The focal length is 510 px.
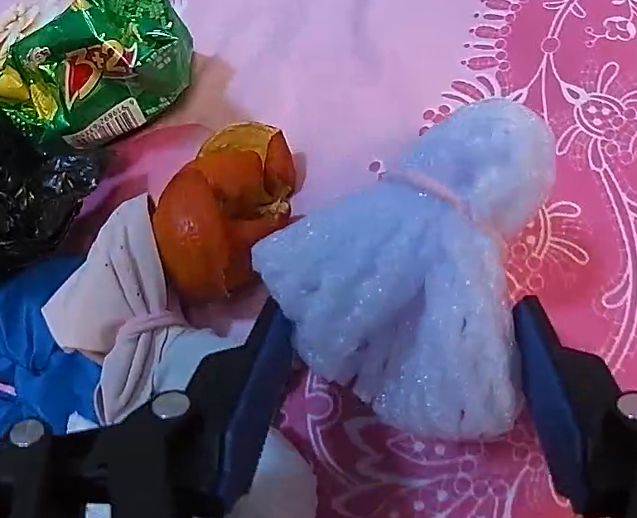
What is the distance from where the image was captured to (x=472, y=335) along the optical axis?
0.108m

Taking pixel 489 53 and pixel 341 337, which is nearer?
pixel 341 337

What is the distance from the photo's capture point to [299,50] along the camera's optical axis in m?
0.217

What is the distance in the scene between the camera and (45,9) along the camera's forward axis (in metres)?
0.355

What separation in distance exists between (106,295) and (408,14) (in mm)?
164

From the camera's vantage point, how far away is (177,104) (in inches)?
9.33

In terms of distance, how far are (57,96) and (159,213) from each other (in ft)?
0.289

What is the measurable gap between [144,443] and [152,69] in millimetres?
161

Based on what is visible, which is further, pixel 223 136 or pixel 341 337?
pixel 223 136

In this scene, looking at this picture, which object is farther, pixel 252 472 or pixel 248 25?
pixel 248 25

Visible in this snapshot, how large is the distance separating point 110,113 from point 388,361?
6.32 inches

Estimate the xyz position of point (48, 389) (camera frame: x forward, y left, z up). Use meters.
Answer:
(0.156, 0.095, -0.048)

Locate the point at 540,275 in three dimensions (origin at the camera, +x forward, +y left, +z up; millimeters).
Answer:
(139, -64, -6)

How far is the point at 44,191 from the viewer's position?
188 millimetres

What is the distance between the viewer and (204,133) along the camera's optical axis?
220 millimetres

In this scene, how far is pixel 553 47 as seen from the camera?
0.535 ft

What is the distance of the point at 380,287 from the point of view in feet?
0.371

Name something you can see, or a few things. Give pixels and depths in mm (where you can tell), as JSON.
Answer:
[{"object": "beige cloth scrap", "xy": [126, 292], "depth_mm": 148}, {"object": "green wrapper", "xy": [100, 62], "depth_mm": 182}, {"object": "black bag", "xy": [1, 210], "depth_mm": 176}, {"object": "white foam fruit net", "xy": [417, 269]}, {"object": "orange peel", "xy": [225, 210], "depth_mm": 155}]
